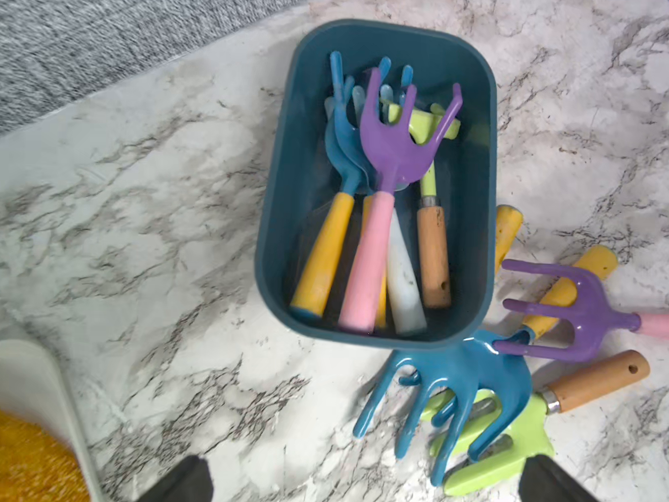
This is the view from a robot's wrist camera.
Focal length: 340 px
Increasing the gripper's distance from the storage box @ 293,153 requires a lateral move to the right.
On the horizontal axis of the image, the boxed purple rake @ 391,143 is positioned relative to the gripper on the right.
